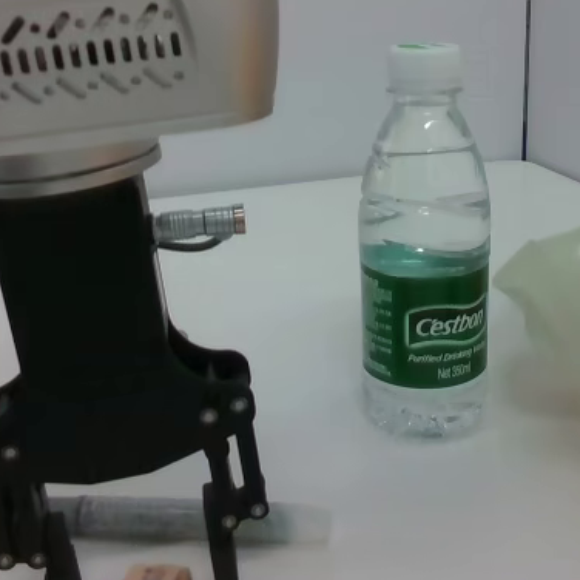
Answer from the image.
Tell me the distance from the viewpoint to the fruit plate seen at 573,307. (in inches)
20.3 inches
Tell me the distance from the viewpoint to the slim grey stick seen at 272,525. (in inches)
14.3 inches
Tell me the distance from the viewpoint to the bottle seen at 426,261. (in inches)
15.8 inches
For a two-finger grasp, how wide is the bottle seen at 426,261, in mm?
58 millimeters
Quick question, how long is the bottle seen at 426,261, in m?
0.176 meters
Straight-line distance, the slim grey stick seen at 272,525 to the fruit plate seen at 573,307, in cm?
22.5 centimeters
